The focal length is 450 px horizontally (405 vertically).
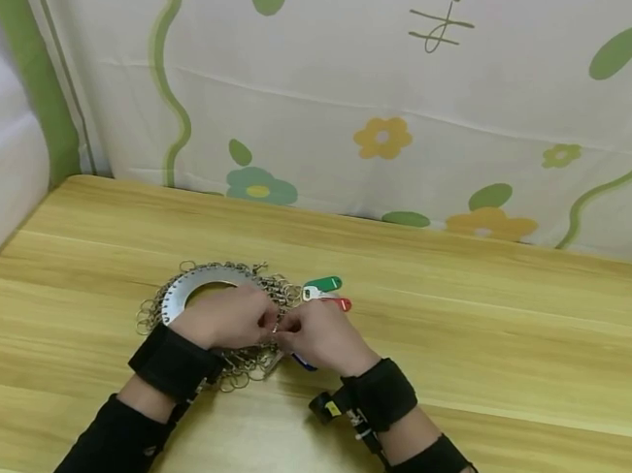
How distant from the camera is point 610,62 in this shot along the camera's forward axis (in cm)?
49.0

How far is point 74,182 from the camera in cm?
71.9

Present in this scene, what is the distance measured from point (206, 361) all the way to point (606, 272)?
2.144ft

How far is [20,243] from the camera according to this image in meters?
0.615

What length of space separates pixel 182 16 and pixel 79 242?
0.369 meters

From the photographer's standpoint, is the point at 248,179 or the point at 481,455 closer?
the point at 481,455

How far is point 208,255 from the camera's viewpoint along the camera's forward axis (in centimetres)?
65.5

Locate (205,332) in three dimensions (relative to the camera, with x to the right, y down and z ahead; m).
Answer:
(-0.104, 0.099, 0.425)

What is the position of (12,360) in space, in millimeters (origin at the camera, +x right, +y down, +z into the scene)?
(-343, 155, 506)

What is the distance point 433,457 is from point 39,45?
0.680 metres

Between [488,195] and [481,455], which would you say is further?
[488,195]

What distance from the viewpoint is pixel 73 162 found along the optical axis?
72.5 centimetres

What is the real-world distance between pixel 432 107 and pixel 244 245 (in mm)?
341

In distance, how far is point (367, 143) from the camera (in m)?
0.628

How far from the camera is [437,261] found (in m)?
0.709

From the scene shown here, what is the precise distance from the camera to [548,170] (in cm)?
62.7

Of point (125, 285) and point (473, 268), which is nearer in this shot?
point (125, 285)

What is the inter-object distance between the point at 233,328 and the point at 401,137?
1.178ft

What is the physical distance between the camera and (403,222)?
755mm

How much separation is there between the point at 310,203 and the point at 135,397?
43.3cm

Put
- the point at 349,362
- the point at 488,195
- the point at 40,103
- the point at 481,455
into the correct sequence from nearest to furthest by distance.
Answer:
the point at 349,362 → the point at 481,455 → the point at 40,103 → the point at 488,195

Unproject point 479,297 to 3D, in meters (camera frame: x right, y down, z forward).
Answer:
(0.235, 0.097, 0.662)

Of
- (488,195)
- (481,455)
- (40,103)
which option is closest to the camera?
(481,455)
